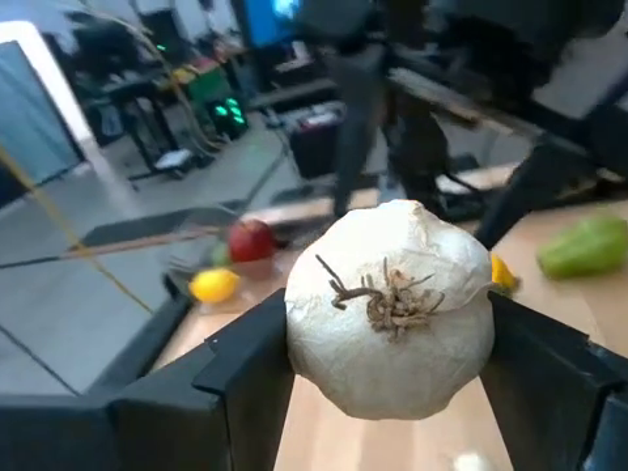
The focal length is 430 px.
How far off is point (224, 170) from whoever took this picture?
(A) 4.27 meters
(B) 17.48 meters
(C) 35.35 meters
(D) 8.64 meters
(A)
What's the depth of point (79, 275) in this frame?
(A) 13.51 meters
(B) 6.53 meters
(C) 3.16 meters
(C)
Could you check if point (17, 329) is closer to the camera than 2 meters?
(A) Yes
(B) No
(B)
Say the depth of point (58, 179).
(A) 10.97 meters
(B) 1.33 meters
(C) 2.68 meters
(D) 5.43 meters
(D)
